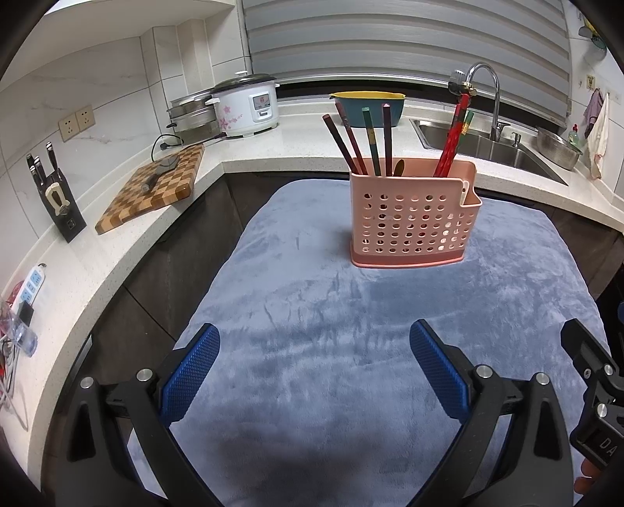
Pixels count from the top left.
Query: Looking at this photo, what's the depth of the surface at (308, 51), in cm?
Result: 81.1
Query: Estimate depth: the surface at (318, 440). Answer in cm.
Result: 18.0
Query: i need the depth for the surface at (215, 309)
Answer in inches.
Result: 12.6
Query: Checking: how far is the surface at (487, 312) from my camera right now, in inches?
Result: 9.9
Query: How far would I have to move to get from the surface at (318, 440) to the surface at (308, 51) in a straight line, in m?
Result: 1.270
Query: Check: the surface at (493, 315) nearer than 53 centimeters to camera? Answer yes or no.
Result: yes
